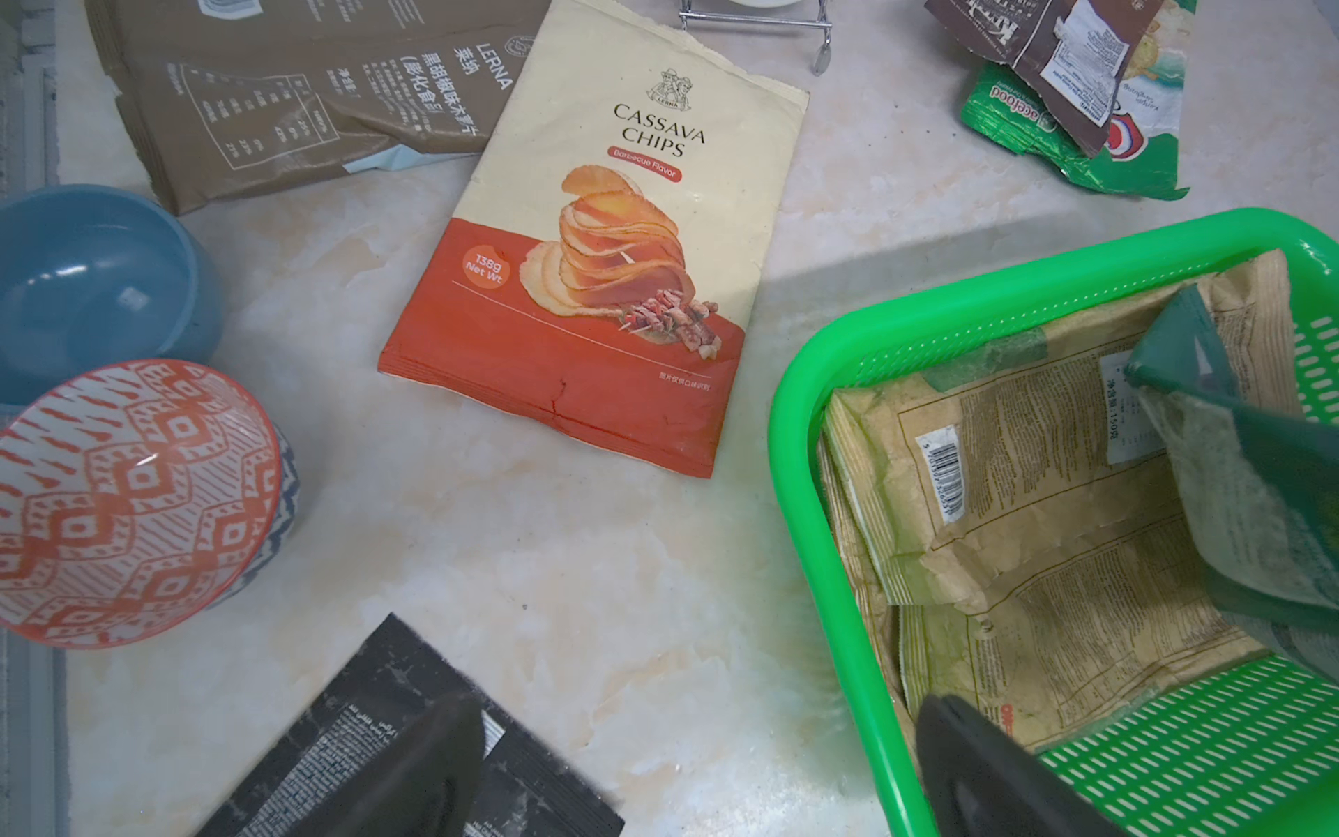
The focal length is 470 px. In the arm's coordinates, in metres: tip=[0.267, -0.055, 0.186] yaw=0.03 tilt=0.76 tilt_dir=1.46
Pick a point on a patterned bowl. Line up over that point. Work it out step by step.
Patterned bowl: at (146, 460)
Spot straight below the gripper: (644, 630)
Gap right in the picture ≈ -0.218 m
Gap up in the picture ≈ 0.073 m
Picture right, in the arm's axes = (cos(yaw), sin(yaw)) = (cos(0.03), sin(0.03)) = (1.000, 0.030)
Picture up, in the arm's axes = (-sin(yaw), cos(yaw)) = (-0.030, 1.000)
Move = gap right · picture right + gap up · picture up = -0.218 · (1.000, 0.030) + 0.073 · (-0.030, 1.000) = (-0.220, 0.066) m
Goal = tip + move = (0.267, -0.055) + (-0.220, 0.066) = (0.047, 0.011) m
Length of the move = √((-0.220)² + 0.066²) = 0.230 m
Lined up before the move (within 0.02 m)? 0.230 ≥ 0.02, so no
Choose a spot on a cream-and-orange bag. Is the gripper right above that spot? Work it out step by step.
Cream-and-orange bag: at (579, 306)
Spot straight below the gripper: (644, 630)
Gap right in the picture ≈ -0.044 m
Gap up in the picture ≈ 0.172 m
Picture right, in the arm's axes = (cos(yaw), sin(yaw)) = (cos(0.03), sin(0.03)) = (1.000, 0.030)
Picture up, in the arm's axes = (-sin(yaw), cos(yaw)) = (-0.030, 1.000)
Move = gap right · picture right + gap up · picture up = -0.044 · (1.000, 0.030) + 0.172 · (-0.030, 1.000) = (-0.049, 0.171) m
Goal = tip + move = (0.267, -0.055) + (-0.049, 0.171) = (0.218, 0.116) m
Length of the move = √((-0.049)² + 0.171²) = 0.178 m
Lined up (within 0.02 m)? 0.178 ≥ 0.02, so no
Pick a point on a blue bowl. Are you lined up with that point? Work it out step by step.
Blue bowl: at (137, 271)
Spot straight below the gripper: (644, 630)
Gap right in the picture ≈ -0.283 m
Gap up in the picture ≈ 0.180 m
Picture right, in the arm's axes = (cos(yaw), sin(yaw)) = (cos(0.03), sin(0.03)) = (1.000, 0.030)
Picture up, in the arm's axes = (-sin(yaw), cos(yaw)) = (-0.030, 1.000)
Move = gap right · picture right + gap up · picture up = -0.283 · (1.000, 0.030) + 0.180 · (-0.030, 1.000) = (-0.288, 0.172) m
Goal = tip + move = (0.267, -0.055) + (-0.288, 0.172) = (-0.021, 0.117) m
Length of the move = √((-0.288)² + 0.172²) = 0.335 m
Lined up (within 0.02 m)? 0.335 ≥ 0.02, so no
